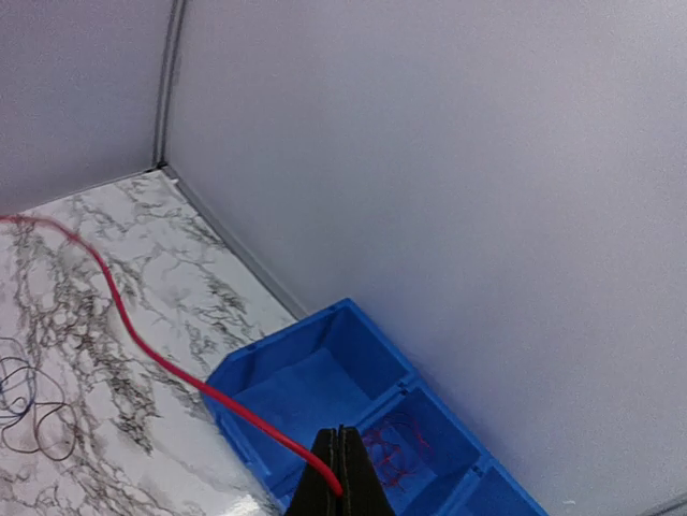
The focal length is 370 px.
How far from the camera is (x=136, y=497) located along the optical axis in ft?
1.101

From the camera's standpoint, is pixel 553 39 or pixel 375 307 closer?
pixel 553 39

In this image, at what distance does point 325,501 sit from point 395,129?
0.413m

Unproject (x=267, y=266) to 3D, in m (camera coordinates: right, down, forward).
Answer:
(-0.122, 0.019, 0.672)

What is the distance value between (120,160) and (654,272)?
0.978 m

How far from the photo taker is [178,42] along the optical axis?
2.118 ft

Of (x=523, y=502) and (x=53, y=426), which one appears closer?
(x=53, y=426)

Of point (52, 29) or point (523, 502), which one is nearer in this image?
point (523, 502)

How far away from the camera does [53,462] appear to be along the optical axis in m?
0.316

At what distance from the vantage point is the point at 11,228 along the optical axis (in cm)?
52.0

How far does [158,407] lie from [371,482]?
465 mm

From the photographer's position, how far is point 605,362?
32.8 centimetres

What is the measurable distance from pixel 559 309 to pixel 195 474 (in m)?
0.472

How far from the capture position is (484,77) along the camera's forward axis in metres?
0.328

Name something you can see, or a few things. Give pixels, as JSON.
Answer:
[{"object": "red cable", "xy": [123, 316]}]

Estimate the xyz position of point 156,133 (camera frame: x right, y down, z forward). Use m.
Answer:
(-0.425, -0.290, 0.783)

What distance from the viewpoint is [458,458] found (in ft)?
1.440

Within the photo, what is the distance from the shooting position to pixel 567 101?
283 mm
